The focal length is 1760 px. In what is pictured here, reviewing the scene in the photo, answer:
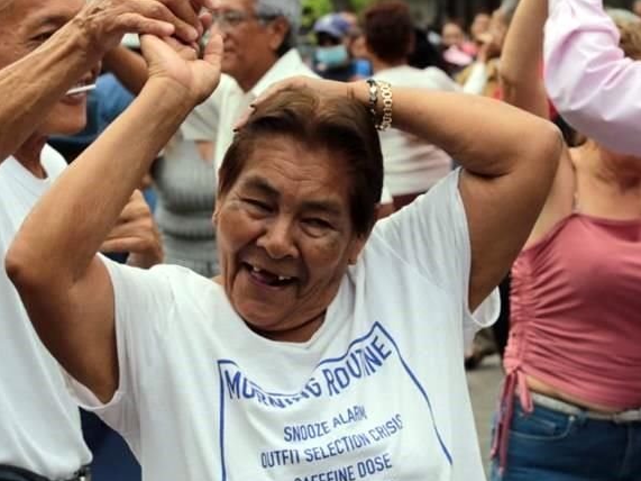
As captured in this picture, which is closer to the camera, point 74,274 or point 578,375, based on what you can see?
point 74,274

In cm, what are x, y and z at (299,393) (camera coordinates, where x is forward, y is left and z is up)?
(274, 3, -24)

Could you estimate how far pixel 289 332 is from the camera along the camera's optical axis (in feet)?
9.34

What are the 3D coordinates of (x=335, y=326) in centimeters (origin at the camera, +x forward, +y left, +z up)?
(285, -2, -14)

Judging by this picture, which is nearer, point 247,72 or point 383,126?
point 383,126

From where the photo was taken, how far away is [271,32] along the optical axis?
630cm

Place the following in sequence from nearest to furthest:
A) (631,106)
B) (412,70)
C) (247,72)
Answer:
1. (631,106)
2. (247,72)
3. (412,70)

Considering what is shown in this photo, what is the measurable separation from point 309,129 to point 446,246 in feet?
1.11

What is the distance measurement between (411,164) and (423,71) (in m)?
0.74

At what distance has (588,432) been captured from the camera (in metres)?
4.27

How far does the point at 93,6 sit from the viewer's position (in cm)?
277

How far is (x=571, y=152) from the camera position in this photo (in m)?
4.52

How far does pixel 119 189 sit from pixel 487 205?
0.66 m

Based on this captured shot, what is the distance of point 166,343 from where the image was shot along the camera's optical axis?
108 inches

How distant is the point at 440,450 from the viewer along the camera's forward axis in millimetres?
2767

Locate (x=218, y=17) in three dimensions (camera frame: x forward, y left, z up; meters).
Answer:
(6.20, 0.36, 0.79)

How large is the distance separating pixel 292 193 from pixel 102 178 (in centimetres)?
31

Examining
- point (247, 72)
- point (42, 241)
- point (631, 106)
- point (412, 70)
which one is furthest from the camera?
point (412, 70)

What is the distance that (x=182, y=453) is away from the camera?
2710 mm

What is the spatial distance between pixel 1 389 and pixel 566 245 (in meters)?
1.52

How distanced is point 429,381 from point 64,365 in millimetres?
581

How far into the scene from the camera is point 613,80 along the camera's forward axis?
12.2ft

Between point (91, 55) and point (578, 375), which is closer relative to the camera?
point (91, 55)
